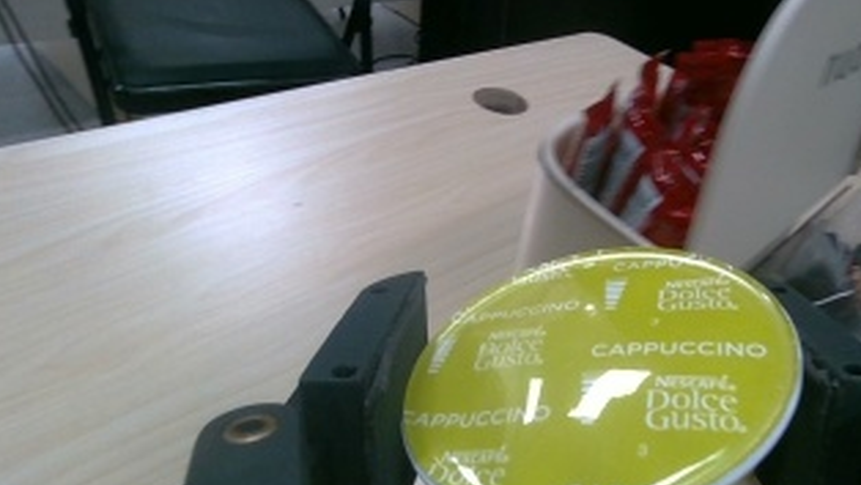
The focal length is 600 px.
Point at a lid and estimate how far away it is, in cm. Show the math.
Position in the image: (601, 393)
Edge pixels: (404, 438), (795, 340)
Span in pixels = √((795 - 404)² + (438 - 340)²) = 403 px
True span ≈ 5.2 cm
Depth = focal length · true span / span in pixels = 600 · 5.2 / 403 = 7.7 cm
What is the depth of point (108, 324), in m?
0.28
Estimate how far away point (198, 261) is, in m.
0.32
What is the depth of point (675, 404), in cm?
7.2
